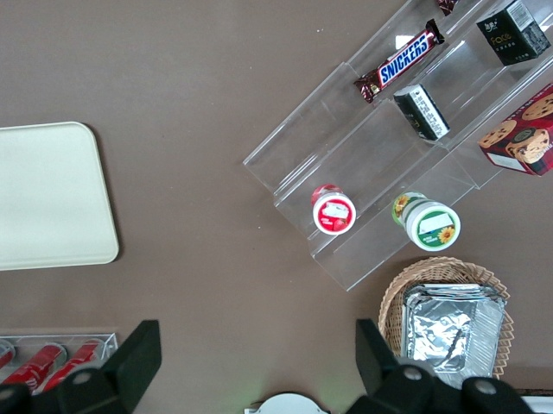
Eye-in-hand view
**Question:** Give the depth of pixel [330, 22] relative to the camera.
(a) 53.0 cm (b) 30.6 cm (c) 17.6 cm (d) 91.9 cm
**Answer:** a

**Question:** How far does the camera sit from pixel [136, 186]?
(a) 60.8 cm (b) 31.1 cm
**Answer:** a

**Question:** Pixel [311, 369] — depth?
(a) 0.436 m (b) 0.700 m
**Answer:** b

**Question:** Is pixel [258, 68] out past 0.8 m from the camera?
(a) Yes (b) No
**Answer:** b

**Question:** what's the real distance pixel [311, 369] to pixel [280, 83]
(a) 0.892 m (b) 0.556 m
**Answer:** b

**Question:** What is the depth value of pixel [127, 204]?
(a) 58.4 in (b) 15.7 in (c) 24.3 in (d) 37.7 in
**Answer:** c

